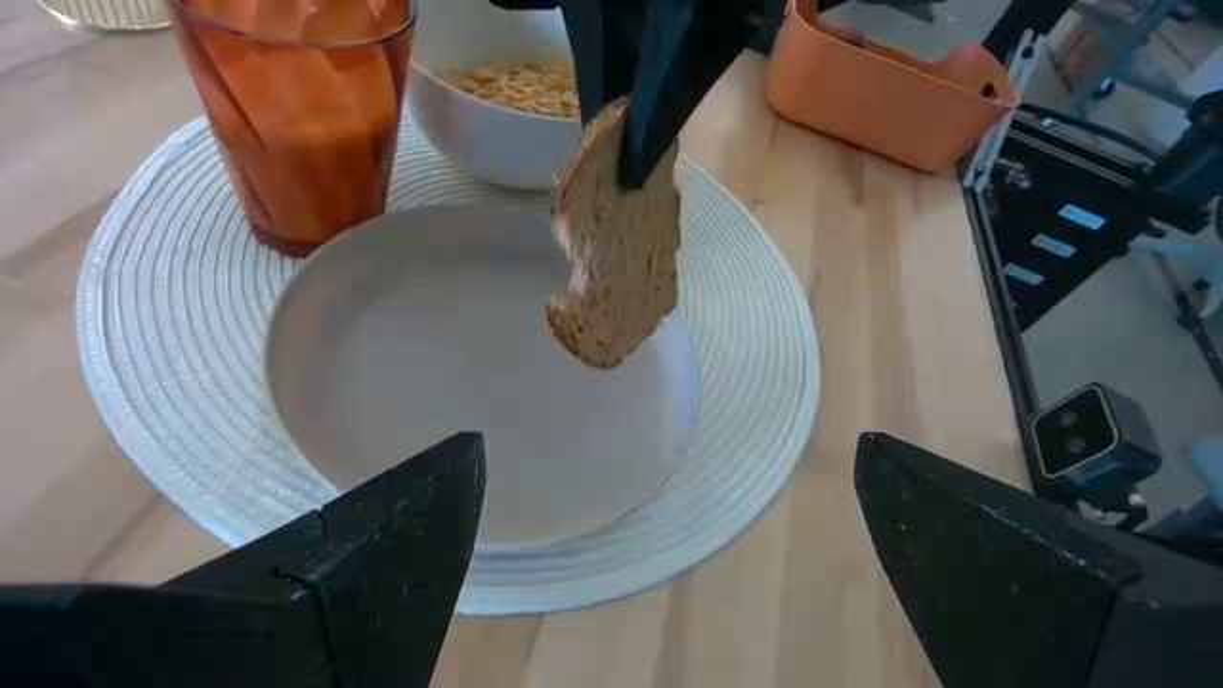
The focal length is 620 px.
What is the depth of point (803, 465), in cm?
30.0
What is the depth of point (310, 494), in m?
0.228
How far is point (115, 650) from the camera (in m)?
0.038
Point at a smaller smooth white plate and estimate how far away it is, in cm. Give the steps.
Pixel: (417, 356)
Endpoints: (316, 254), (638, 504)
Apparent size = sqrt((638 - 316)**2 + (504 - 254)**2) = 408 px
Actual size ~ 17.7 cm
Distance = focal length * actual size / apparent size = 620 * 17.7 / 408 = 26.9 cm
